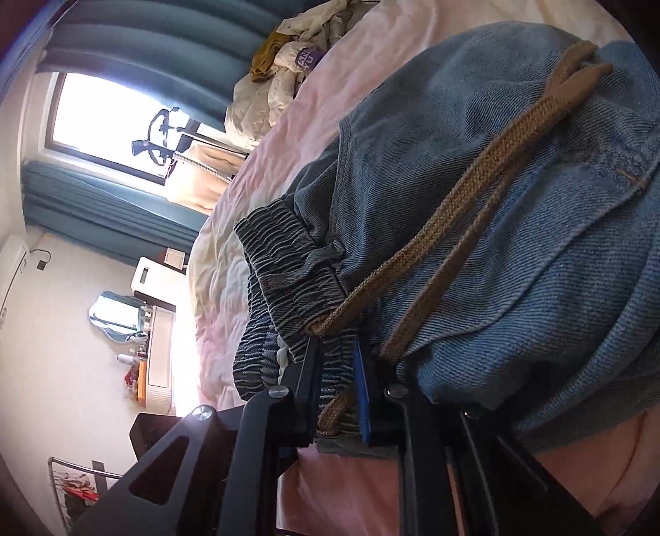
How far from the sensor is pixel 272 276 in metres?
0.161

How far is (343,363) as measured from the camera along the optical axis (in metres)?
0.126

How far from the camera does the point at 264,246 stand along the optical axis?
0.598 feet

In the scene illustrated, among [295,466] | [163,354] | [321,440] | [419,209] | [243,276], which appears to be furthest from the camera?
[163,354]

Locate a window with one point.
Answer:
[123, 120]

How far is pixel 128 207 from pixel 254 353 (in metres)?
1.892

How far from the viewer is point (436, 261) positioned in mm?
100

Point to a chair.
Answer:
(83, 495)

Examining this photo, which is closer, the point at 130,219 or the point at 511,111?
the point at 511,111

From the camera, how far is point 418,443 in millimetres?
54

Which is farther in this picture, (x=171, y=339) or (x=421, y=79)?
(x=171, y=339)

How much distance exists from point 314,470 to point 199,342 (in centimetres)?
38.7

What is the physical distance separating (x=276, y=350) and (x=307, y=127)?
0.352m

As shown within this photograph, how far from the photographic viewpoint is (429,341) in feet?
0.307

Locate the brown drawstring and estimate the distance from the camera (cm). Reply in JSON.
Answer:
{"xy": [466, 198], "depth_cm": 8.5}

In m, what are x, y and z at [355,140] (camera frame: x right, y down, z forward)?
(0.013, -0.087, 0.145)

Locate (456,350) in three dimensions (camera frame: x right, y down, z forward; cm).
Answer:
(4.5, 2.7, 8.5)

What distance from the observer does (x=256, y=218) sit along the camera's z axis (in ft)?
0.654

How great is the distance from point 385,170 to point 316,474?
9.34 inches

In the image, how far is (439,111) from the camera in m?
0.111
